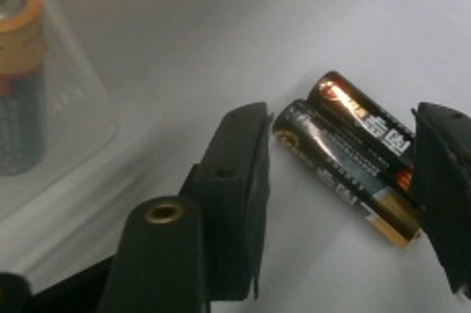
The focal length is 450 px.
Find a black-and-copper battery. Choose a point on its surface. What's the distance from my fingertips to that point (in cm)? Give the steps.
Where the fingertips would meet: at (336, 142), depth ≈ 11.4 cm
Black-and-copper battery: at (345, 168), depth ≈ 12.0 cm
Ahead = object depth - fingertip depth = 12.0 - 11.4 = 0.6 cm
Right of the fingertips ≈ 0.3 cm
Down from the fingertips ≈ 0.8 cm
Straight-line distance = √(ahead² + right² + down²) = √(0.6² + 0.3² + 0.8²) = 1.0 cm
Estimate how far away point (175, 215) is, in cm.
6.8
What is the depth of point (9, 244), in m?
0.115
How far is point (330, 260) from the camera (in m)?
0.121
